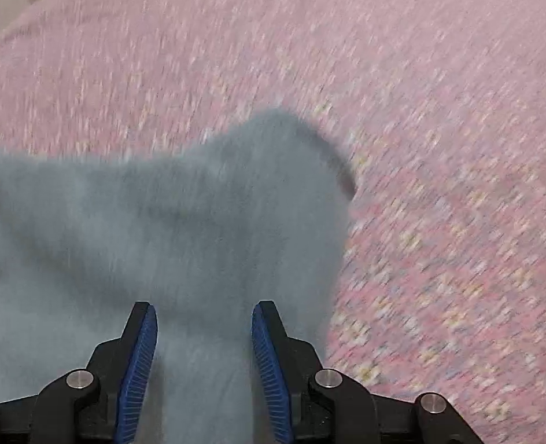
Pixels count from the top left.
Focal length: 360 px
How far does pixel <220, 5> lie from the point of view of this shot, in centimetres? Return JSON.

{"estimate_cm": 31.5}

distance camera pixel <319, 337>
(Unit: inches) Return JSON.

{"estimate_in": 5.8}

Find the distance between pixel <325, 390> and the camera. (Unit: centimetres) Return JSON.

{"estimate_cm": 7.6}

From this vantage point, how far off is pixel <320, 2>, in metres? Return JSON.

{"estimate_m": 0.305}

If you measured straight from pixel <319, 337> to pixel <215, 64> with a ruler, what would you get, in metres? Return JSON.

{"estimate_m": 0.216}

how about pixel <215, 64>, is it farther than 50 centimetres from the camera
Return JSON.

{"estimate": false}

